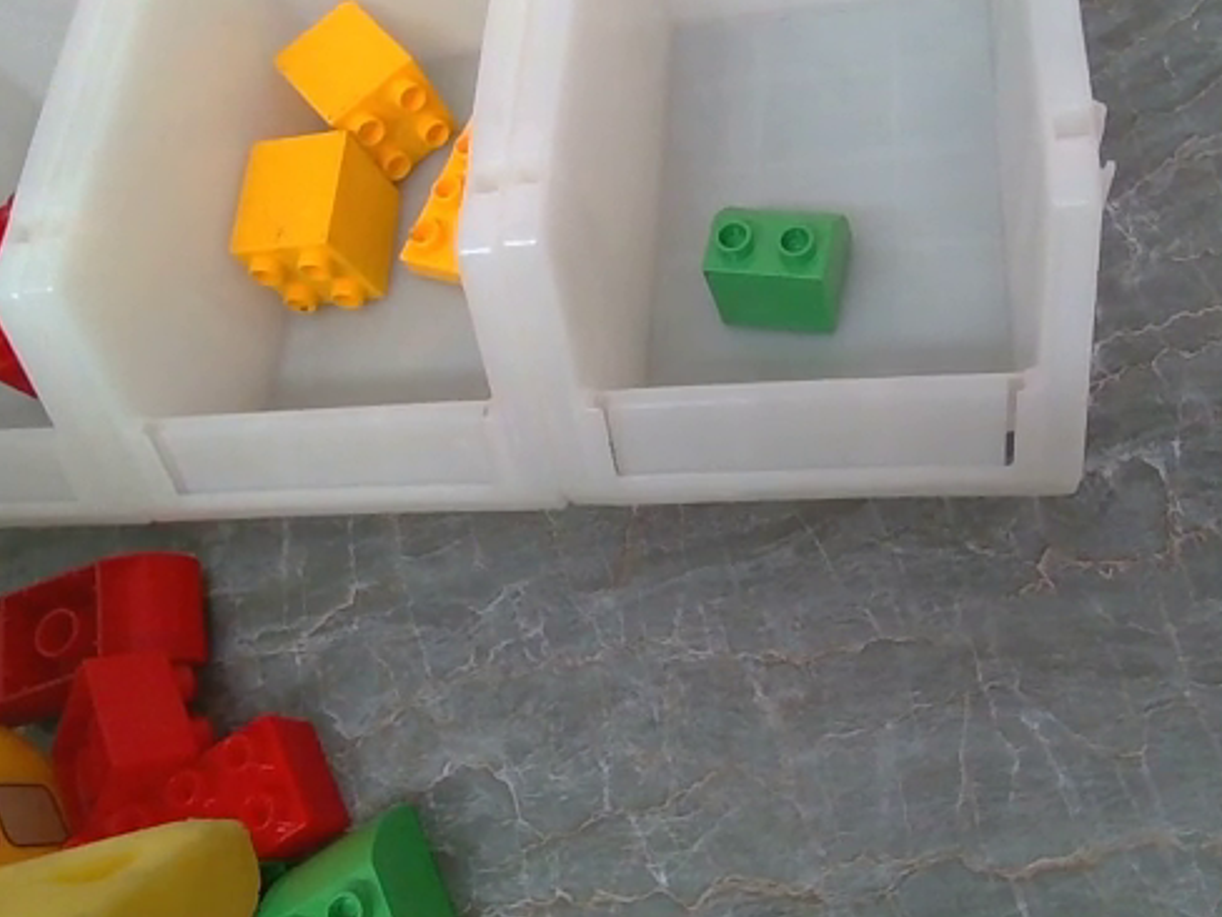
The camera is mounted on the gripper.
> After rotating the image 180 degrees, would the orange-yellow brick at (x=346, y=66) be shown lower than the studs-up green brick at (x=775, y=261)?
Yes.
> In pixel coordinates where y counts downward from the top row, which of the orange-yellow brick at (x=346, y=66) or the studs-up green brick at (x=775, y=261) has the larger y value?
The studs-up green brick.
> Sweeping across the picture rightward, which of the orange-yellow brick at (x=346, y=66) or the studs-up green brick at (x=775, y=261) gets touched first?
The orange-yellow brick.
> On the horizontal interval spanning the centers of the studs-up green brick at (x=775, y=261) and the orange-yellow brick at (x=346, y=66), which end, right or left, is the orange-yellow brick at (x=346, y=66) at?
Left.
